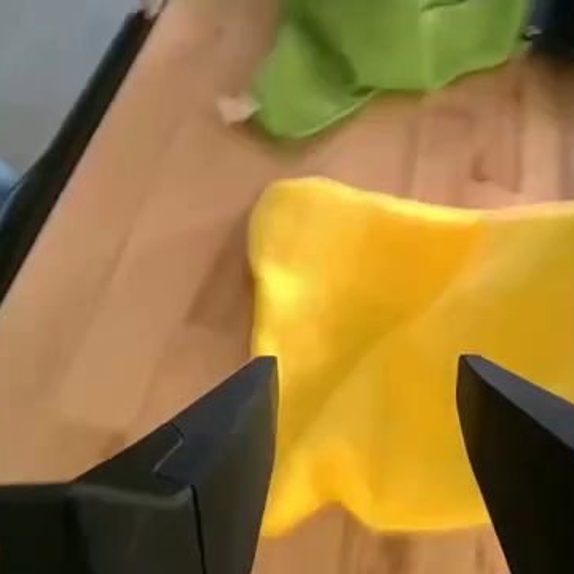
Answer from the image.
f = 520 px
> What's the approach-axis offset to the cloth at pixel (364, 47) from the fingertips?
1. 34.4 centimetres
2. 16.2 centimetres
1
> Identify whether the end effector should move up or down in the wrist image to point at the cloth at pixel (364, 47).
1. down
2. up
2
